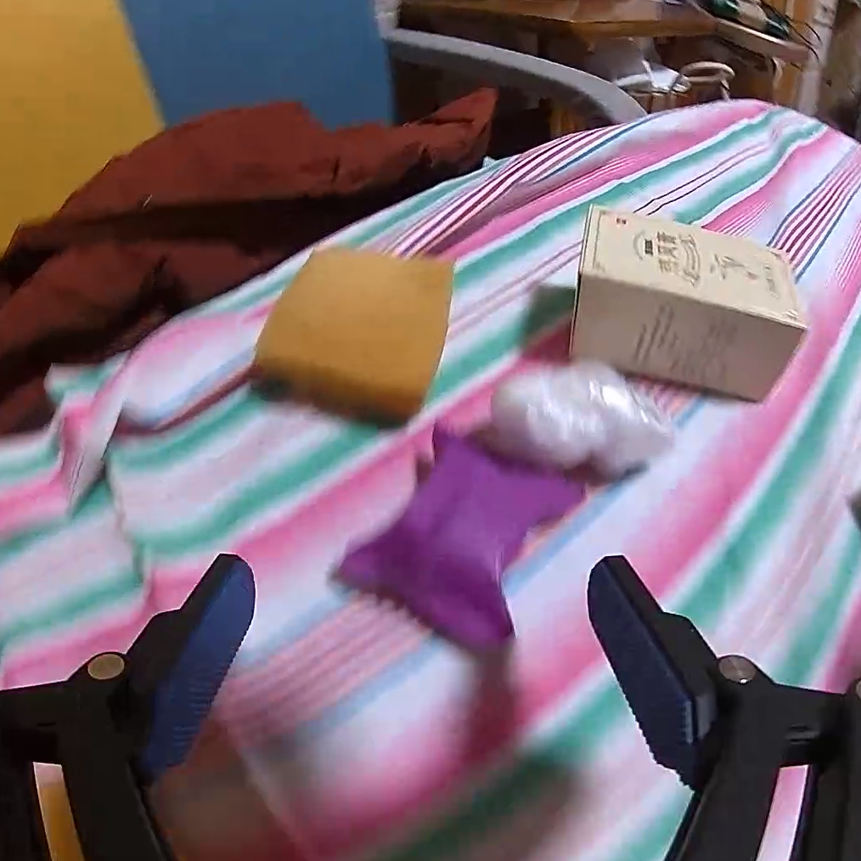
Prompt: To widen the gap between the yellow sponge and the white wad, which way in the picture should the yellow sponge be slid, right or left?
Response: left

Prompt: Which way does the rust-brown cloth seen at (x=135, y=266) travel if it's shoved inward, toward the photo's middle, right or left?
Response: right

